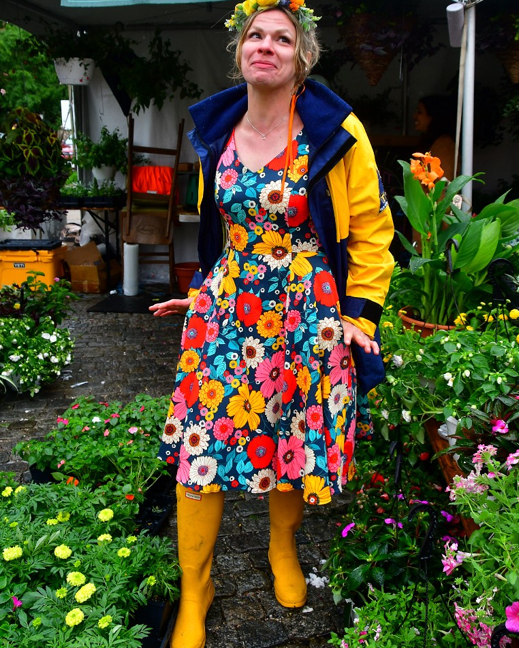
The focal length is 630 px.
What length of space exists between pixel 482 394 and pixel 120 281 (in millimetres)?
5766

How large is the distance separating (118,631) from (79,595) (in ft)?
0.47

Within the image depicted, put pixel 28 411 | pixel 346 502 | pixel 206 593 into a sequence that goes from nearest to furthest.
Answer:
1. pixel 206 593
2. pixel 346 502
3. pixel 28 411

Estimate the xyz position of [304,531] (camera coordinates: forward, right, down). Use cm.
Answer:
(269, 19, 89)

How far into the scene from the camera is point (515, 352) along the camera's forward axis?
6.05 feet

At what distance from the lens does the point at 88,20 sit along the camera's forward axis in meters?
6.51

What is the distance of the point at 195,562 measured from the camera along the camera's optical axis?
2.04m

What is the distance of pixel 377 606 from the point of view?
1707 mm

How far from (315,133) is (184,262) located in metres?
5.41

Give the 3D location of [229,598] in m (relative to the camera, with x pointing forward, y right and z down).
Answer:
(2.28, -0.11, 0.99)

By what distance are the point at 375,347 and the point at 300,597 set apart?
0.98m

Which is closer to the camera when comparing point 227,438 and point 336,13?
point 227,438

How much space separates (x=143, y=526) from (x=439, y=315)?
4.94ft

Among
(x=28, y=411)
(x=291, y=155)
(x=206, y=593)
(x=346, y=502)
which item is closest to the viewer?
(x=291, y=155)

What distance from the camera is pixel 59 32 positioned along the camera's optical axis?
6366 millimetres

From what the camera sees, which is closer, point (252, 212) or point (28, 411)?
point (252, 212)

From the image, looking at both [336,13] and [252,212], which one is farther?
[336,13]

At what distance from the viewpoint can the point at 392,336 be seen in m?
2.40

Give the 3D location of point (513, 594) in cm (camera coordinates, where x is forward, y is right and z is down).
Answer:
(112, 45, 48)

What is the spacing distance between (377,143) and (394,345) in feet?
12.6

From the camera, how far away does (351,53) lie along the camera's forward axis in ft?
15.2

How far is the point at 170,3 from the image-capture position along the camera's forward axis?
361 cm

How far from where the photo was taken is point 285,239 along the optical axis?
1.87 metres
